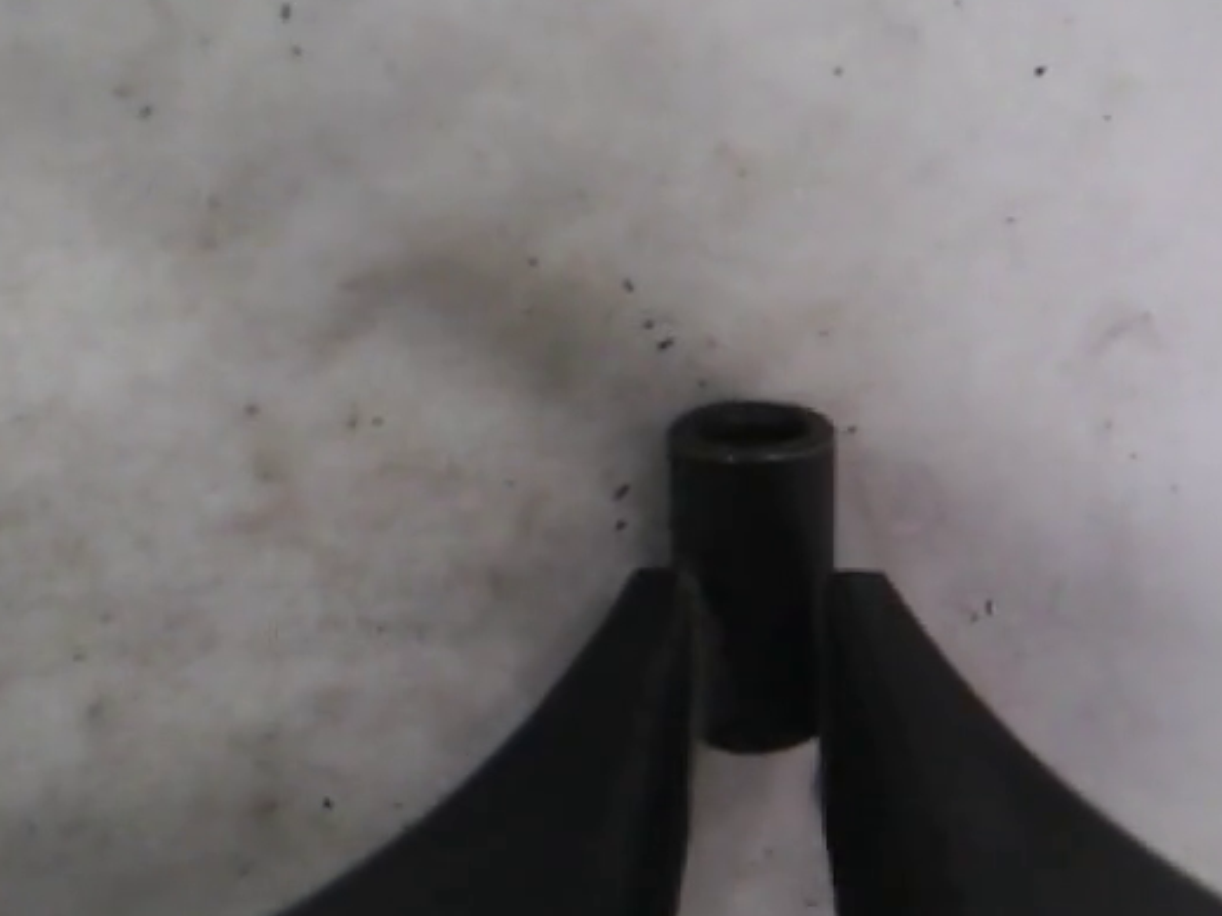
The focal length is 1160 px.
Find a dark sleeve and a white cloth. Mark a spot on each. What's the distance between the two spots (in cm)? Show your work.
Dark sleeve: at (754, 523), depth: about 11.5 cm
White cloth: at (1110, 168), depth: about 15.0 cm
Offset in the image plane: about 6.1 cm
Depth offset = 15.0 - 11.5 = 3.5 cm
Distance = sqrt(offset in the image plane^2 + depth offset^2) = sqrt(6.1^2 + 3.5^2) = 7.0 cm
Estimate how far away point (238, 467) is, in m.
0.110
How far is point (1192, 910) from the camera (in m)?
0.063
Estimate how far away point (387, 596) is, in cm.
11.9
